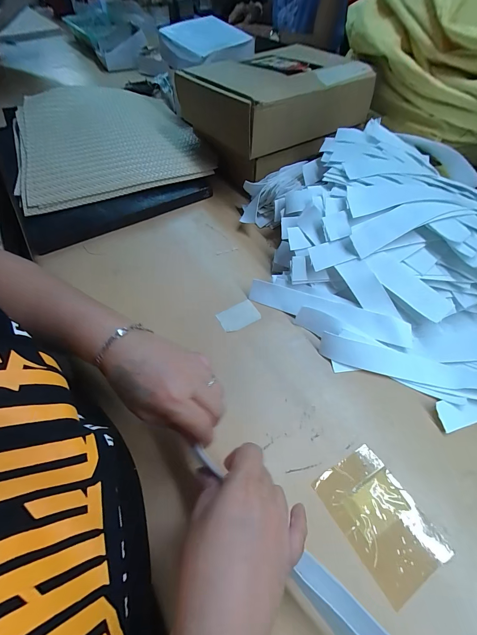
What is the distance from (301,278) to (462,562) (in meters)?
0.30

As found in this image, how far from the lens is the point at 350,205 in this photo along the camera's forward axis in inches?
13.20

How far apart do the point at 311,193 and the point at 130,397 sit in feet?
1.12

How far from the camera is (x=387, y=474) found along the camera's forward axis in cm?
27.0

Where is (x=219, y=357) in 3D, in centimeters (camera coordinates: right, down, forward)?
(-2.2, 4.8, 33.2)

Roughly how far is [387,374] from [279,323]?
5.50 inches

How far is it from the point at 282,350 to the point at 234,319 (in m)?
0.07

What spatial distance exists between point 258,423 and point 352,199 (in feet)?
0.94

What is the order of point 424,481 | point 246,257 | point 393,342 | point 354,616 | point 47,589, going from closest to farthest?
1. point 47,589
2. point 354,616
3. point 424,481
4. point 393,342
5. point 246,257

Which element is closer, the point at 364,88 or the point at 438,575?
the point at 438,575

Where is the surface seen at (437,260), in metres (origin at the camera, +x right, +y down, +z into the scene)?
(0.230, -0.066, 0.322)

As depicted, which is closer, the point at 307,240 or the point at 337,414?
the point at 337,414

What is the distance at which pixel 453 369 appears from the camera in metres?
0.32

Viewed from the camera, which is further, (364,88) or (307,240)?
(364,88)

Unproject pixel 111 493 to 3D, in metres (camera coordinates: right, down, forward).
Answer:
(-0.090, 0.125, 0.197)

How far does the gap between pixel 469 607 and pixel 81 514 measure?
303 mm

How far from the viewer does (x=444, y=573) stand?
23.0cm

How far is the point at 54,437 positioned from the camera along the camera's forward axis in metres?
0.18

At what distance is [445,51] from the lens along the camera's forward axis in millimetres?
390

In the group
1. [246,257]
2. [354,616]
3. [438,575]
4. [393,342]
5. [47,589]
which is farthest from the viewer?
[246,257]

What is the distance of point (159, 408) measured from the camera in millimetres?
214

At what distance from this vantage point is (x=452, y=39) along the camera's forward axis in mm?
372

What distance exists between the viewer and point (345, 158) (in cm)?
38.7
